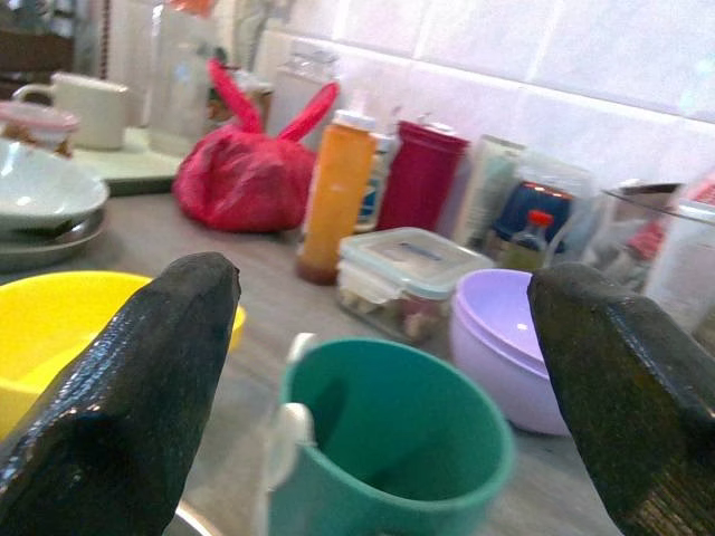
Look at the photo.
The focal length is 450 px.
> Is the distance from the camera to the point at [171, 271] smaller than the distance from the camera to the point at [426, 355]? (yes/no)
yes
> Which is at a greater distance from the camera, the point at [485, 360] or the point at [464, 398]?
the point at [485, 360]
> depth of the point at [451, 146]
59.9 cm
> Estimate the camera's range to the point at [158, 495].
6.4 cm
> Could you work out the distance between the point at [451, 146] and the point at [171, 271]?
56.3 cm
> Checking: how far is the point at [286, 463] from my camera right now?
13.9 cm
